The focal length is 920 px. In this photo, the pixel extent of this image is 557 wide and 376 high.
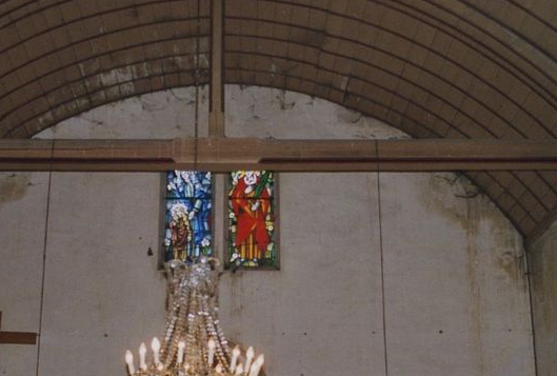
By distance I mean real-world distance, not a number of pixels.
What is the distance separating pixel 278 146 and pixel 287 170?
19.3 inches

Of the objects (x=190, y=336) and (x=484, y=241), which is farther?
(x=484, y=241)

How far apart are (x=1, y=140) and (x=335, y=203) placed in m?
6.19

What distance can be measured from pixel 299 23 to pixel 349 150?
3.26m

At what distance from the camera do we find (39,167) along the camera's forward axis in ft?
38.2

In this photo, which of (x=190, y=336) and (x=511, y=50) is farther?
(x=511, y=50)

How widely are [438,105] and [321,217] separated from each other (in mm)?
2615

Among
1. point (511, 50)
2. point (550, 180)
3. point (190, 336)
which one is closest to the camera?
point (190, 336)

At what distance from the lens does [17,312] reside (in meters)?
14.4

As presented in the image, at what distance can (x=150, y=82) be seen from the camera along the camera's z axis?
15.5m

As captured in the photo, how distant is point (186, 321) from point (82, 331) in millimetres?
6517

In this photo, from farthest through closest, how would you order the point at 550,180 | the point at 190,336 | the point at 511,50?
1. the point at 550,180
2. the point at 511,50
3. the point at 190,336

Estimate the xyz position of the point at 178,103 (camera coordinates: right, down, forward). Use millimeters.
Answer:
(-1718, -1441, 15779)

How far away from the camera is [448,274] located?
15.1 m

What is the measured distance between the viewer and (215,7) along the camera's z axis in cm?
1176

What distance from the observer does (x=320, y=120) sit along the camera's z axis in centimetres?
1589

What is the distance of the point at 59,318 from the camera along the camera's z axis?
14463 mm

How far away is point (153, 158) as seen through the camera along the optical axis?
11.3 metres

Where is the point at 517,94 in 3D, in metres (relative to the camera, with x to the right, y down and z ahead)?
(3.20, -1.25, 12.78)

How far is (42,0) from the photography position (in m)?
12.4

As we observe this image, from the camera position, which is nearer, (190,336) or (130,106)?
(190,336)

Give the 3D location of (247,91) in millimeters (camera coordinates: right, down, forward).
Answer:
(-536, -1667, 16012)

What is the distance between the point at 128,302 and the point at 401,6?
6.22 m
